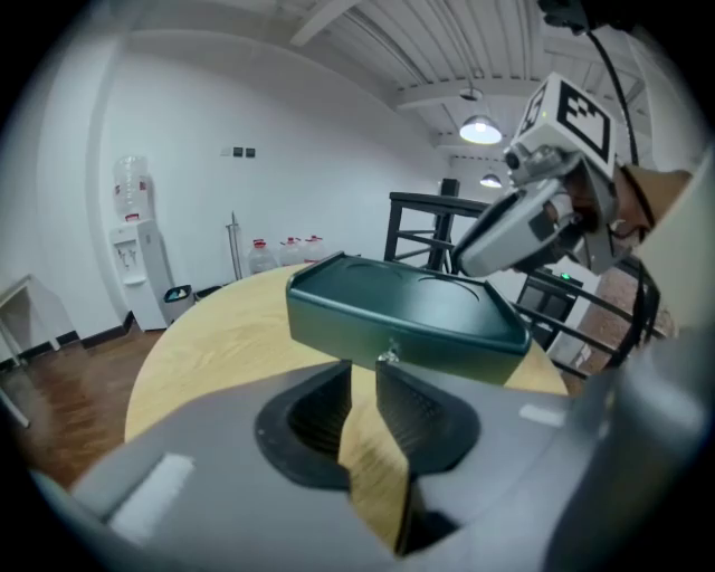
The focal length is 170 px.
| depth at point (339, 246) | 7.5 ft |
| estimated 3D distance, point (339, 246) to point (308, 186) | 2.9 ft |
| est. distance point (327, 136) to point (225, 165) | 3.8 ft |
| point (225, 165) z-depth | 3.3 ft |
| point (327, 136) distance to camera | 5.0 ft |
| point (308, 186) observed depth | 5.4 ft |
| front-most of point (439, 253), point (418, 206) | point (418, 206) |
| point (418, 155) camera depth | 9.3 ft |
